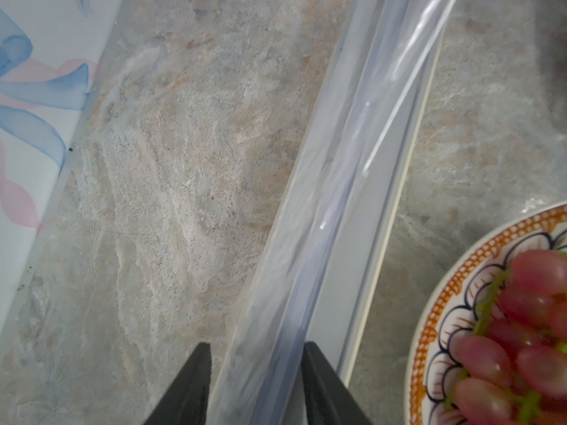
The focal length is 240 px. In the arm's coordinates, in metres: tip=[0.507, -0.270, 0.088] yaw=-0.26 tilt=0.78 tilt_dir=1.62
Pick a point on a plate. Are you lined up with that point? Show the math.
Plate: pixel (537, 225)
Spot straight below the gripper: (287, 323)
Gap right in the picture ≈ 0.124 m
Gap up in the picture ≈ 0.050 m
Picture right, in the arm's axes = (cos(yaw), sin(yaw)) = (cos(-0.26), sin(-0.26)) = (0.966, -0.257)
Picture up, in the arm's axes = (-sin(yaw), cos(yaw)) = (0.257, 0.966)
Move = gap right × picture right + gap up × picture up = 0.124 × (0.966, -0.257) + 0.050 × (0.257, 0.966) = (0.133, 0.016) m
New position = tip + move = (0.507, -0.270) + (0.133, 0.016) = (0.640, -0.254) m
Length of the move = √(0.133² + 0.016²) = 0.134 m
Lined up (within 0.02 m)? 0.134 ≥ 0.02, so no
